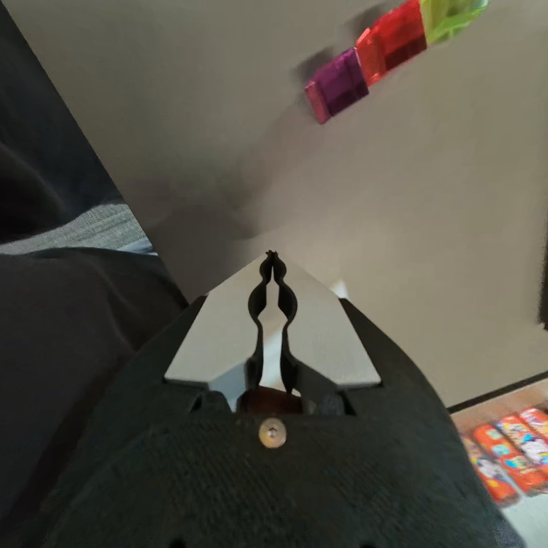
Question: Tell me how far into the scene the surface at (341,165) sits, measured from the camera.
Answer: around 17 cm

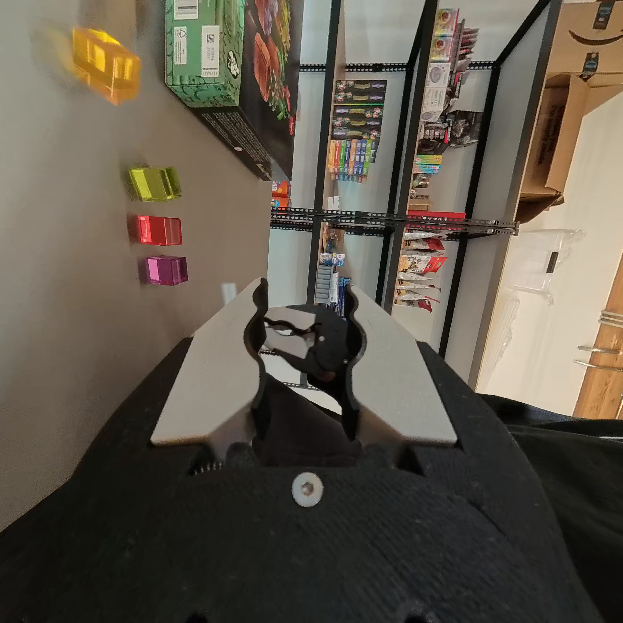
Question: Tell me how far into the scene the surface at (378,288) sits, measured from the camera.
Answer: around 230 cm

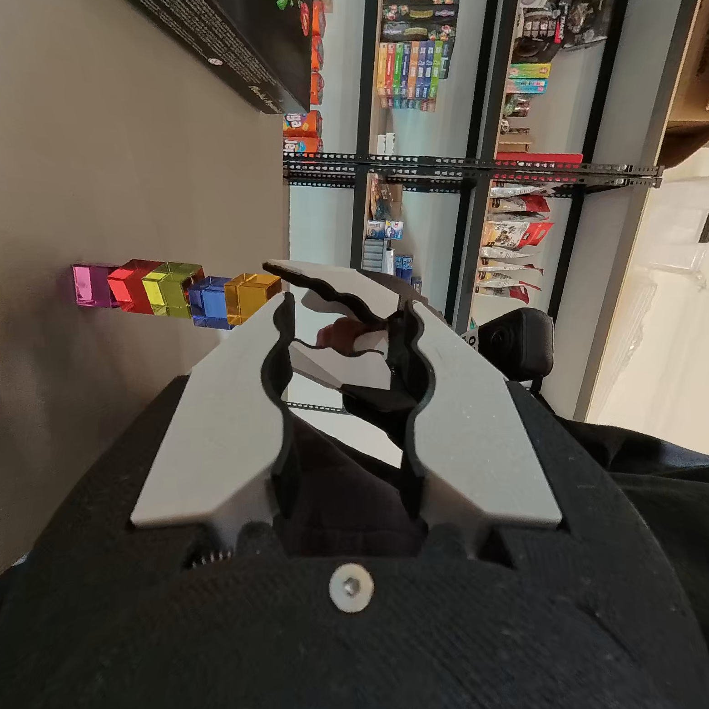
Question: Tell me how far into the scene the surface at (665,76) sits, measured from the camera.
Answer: around 131 cm

